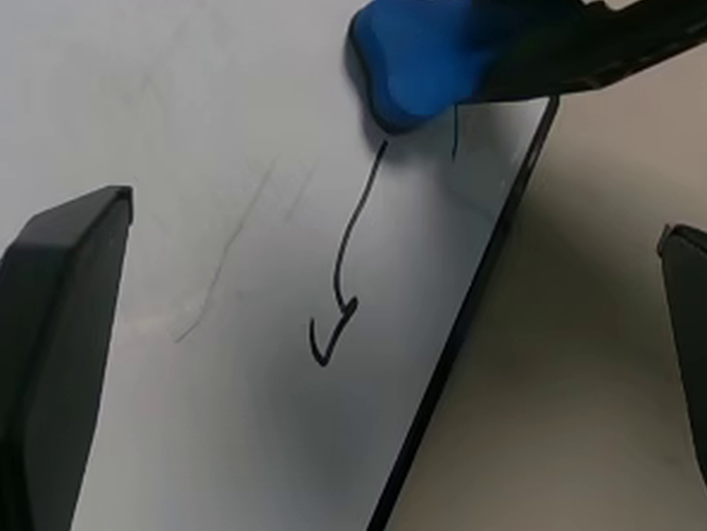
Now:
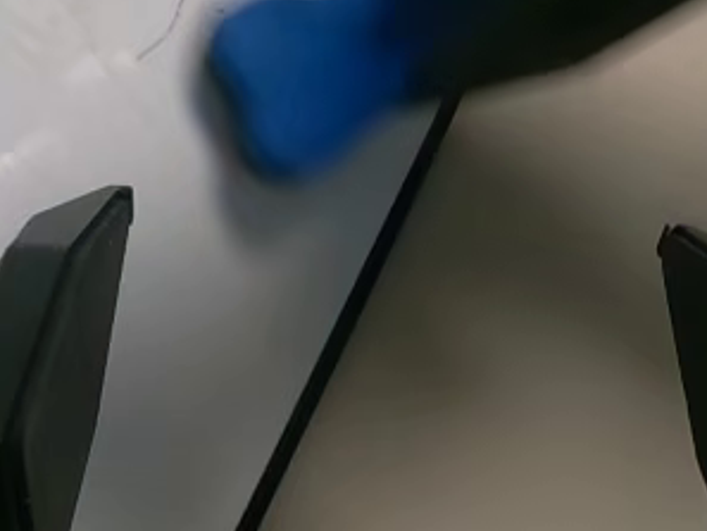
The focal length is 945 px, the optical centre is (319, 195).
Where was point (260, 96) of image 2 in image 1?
moved
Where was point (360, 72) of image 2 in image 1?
moved
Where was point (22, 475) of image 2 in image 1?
on the gripper
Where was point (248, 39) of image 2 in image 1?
moved
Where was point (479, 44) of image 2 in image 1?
moved
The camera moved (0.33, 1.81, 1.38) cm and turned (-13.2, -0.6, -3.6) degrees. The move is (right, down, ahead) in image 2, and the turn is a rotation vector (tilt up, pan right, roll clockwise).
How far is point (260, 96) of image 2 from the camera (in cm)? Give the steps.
In image 1: it moved, so can't triangulate
Depth ≈ 20.0 cm
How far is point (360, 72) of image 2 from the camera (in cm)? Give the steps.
In image 1: it moved, so can't triangulate
Depth ≈ 20.5 cm
